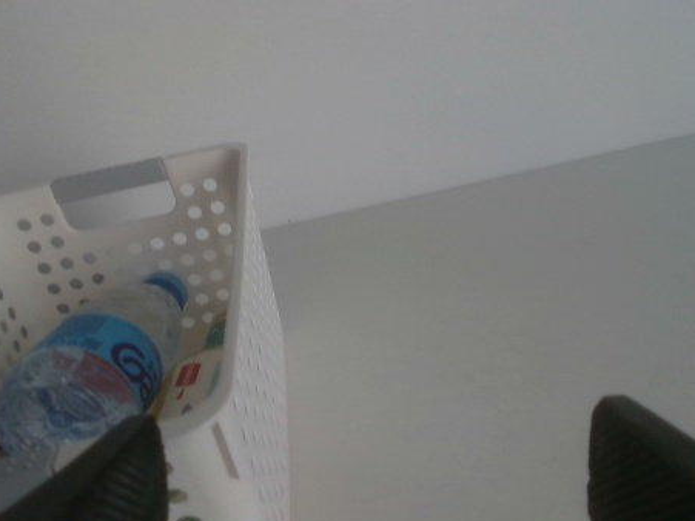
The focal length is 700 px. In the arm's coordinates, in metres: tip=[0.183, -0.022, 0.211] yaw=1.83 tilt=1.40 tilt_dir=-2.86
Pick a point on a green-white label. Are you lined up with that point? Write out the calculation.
Green-white label: at (196, 370)
Spot straight below the gripper: below the picture
Gap right in the picture: about -0.134 m
Gap up in the picture: about 0.265 m
Picture right, in the arm's axes = (cos(yaw), sin(yaw)) = (cos(1.83), sin(1.83)) = (-0.256, 0.967)
Picture up, in the arm's axes = (-sin(yaw), cos(yaw)) = (-0.967, -0.256)
Move = gap right * picture right + gap up * picture up = -0.134 * (-0.256, 0.967) + 0.265 * (-0.967, -0.256) = (-0.222, -0.197) m
Target = tip + move = (0.183, -0.022) + (-0.222, -0.197) = (-0.039, -0.219) m
Distance to move = sqrt((-0.222)^2 + (-0.197)^2) = 0.297 m
Lined up (within 0.02 m)? 0.297 >= 0.02, so no
